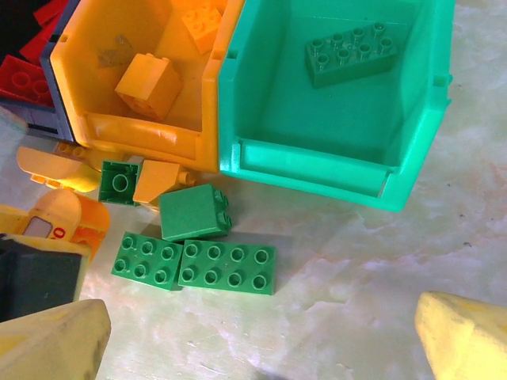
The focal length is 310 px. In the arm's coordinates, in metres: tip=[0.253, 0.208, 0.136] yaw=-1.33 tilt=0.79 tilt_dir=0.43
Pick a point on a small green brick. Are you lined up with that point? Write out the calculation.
Small green brick: pixel (211, 264)
Where the gripper would land if it went straight down: (295, 304)
Offset right in the image ≈ -0.052 m
Offset up in the image ≈ 0.026 m
Image right, in the arm's axes = (cos(yaw), sin(yaw)) = (cos(-1.33), sin(-1.33)) = (0.238, -0.971)
Image up, in the arm's axes = (-sin(yaw), cos(yaw)) = (0.971, 0.238)
Move = offset right × image right + offset up × image up = -0.052 × (0.238, -0.971) + 0.026 × (0.971, 0.238) = (0.013, 0.057) m
Target = tip + move = (0.253, 0.208) + (0.013, 0.057) = (0.266, 0.265) m
Length of the move = √(0.013² + 0.057²) = 0.058 m
Lined up (within 0.02 m)? 0.058 ≥ 0.02, so no
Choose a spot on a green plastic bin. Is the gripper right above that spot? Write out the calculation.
Green plastic bin: pixel (349, 138)
Where the gripper would land if it went straight down: (295, 304)
Offset right in the image ≈ 0.049 m
Offset up in the image ≈ 0.119 m
Image right, in the arm's axes = (cos(yaw), sin(yaw)) = (cos(-1.33), sin(-1.33)) = (0.238, -0.971)
Image up, in the arm's axes = (-sin(yaw), cos(yaw)) = (0.971, 0.238)
Move = offset right × image right + offset up × image up = 0.049 × (0.238, -0.971) + 0.119 × (0.971, 0.238) = (0.127, -0.019) m
Target = tip + move = (0.253, 0.208) + (0.127, -0.019) = (0.380, 0.189) m
Length of the move = √(0.127² + (-0.019)²) = 0.128 m
Lined up (within 0.02 m)? 0.128 ≥ 0.02, so no
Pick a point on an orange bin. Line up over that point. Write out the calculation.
Orange bin: pixel (168, 35)
Where the gripper would land if it went straight down: (295, 304)
Offset right in the image ≈ -0.106 m
Offset up in the image ≈ 0.244 m
Image right, in the arm's axes = (cos(yaw), sin(yaw)) = (cos(-1.33), sin(-1.33)) = (0.238, -0.971)
Image up, in the arm's axes = (-sin(yaw), cos(yaw)) = (0.971, 0.238)
Move = offset right × image right + offset up × image up = -0.106 × (0.238, -0.971) + 0.244 × (0.971, 0.238) = (0.212, 0.161) m
Target = tip + move = (0.253, 0.208) + (0.212, 0.161) = (0.465, 0.369) m
Length of the move = √(0.212² + 0.161²) = 0.266 m
Lined up already (within 0.02 m)? 0.266 ≥ 0.02, so no
